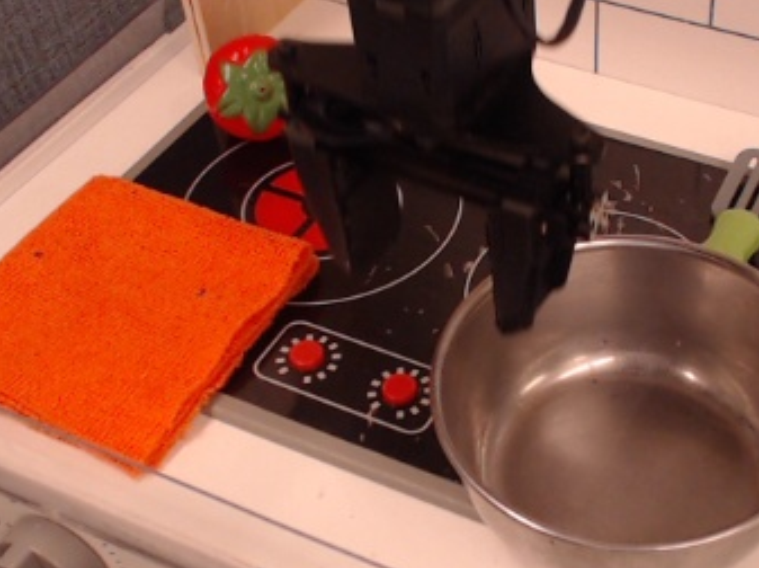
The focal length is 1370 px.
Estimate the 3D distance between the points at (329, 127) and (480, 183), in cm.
4.8
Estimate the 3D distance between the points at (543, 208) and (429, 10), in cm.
5.9
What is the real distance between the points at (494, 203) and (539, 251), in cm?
1.7
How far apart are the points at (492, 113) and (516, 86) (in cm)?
1.3
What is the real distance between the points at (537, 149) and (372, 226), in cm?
8.6
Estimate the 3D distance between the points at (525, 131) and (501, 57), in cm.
2.5
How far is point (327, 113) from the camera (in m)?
0.377
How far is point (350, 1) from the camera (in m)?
0.335
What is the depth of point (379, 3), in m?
0.331
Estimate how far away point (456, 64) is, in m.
0.339
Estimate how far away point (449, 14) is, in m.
0.328
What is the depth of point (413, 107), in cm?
34.8
